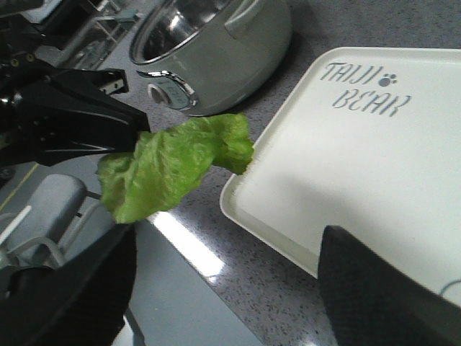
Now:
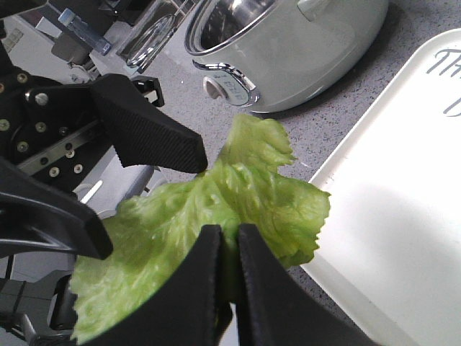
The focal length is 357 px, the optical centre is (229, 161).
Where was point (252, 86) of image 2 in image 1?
[191, 91]
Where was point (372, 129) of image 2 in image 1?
[285, 121]
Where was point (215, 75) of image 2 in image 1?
[159, 81]
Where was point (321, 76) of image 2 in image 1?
[245, 82]
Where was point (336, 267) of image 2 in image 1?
[264, 221]
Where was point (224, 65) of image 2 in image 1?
[167, 72]
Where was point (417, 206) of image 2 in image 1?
[317, 170]
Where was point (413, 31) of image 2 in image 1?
[311, 51]
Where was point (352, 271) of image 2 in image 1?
[275, 221]
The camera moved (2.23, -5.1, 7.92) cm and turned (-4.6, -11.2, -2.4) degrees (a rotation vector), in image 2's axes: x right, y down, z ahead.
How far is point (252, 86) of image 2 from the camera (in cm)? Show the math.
Same point in image 1: (191, 91)
Lens distortion: small
Corrected for the turn = (191, 91) rotated by (4.6, 11.2, 2.4) degrees = (265, 61)
Disparity in y = 61 - 86 = -25 px
Pixels from centre = 61 - 161 = -100 px
Depth = (focal length * move down - pixels from centre * move ahead) / disparity = (357 * (-5.1) - (-100) * 7.92) / (-25) = (-1820.7 - (-792)) / (-25) = -1028.7 / (-25) = 41.1 cm
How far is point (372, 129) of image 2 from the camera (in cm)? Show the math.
Same point in image 1: (285, 121)
Lens distortion: small
Corrected for the turn = (285, 121) rotated by (4.6, 11.2, 2.4) degrees = (363, 93)
Disparity in y = 93 - 129 = -36 px
Pixels from centre = 93 - 161 = -68 px
Depth = (focal length * move down - pixels from centre * move ahead) / disparity = (357 * (-5.1) - (-68) * 7.92) / (-36) = (-1820.7 - (-538.56)) / (-36) = -1282.14 / (-36) = 35.6 cm
